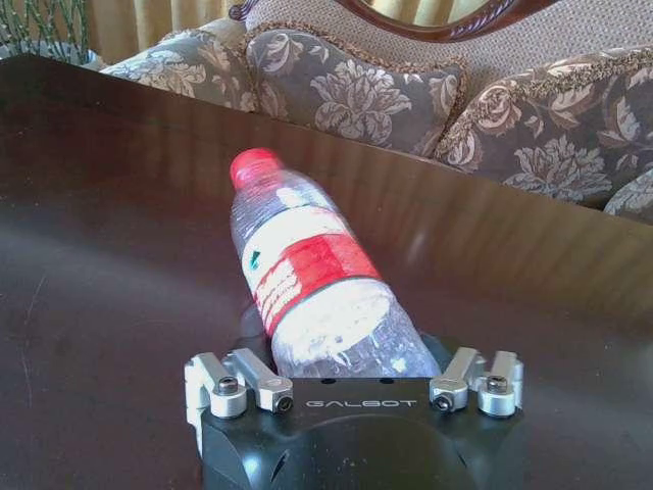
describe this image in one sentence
A clear plastic bottle with a red cap and a red and white label is tilted by a black and silver gripper over a dark, shiny surface, with a floral-patterned sofa behind.
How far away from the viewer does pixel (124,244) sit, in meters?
0.259 meters
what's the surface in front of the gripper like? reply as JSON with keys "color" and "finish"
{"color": "dark brown", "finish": "glossy"}
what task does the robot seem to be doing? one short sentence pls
It seems to be picking up or handling a plastic bottle with its gripper.
